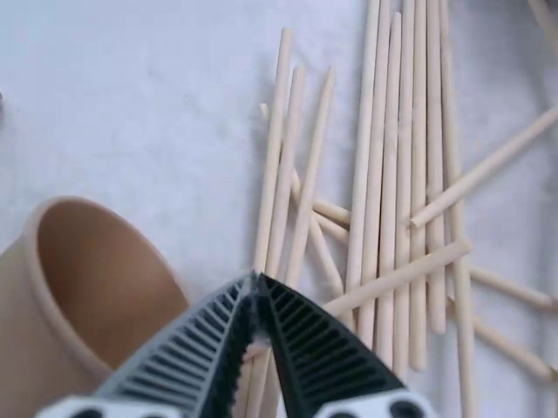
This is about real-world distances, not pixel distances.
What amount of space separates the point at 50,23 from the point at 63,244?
160 millimetres

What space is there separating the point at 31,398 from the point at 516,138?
0.186m

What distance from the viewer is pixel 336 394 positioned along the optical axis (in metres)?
0.080

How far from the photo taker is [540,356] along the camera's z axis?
0.136 meters

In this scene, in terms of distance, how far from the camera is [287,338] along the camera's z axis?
0.098 m

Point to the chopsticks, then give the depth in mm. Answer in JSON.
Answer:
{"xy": [392, 210], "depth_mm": 150}

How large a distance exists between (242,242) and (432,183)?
80 mm

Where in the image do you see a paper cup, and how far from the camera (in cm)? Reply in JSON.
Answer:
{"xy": [79, 288], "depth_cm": 15.1}

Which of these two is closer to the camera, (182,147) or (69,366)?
(69,366)

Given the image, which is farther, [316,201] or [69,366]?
[316,201]

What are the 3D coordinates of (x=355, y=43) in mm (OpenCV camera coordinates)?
(36, -79, 188)

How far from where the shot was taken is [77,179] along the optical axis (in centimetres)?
18.9

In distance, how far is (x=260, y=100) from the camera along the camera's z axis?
0.184m

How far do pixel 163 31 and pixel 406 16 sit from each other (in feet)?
0.405

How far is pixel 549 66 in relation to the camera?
168mm

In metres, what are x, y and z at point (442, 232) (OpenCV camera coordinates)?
(0.060, 0.009, 0.144)

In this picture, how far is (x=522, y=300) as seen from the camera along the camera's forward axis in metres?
0.141

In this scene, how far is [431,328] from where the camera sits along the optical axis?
138 millimetres
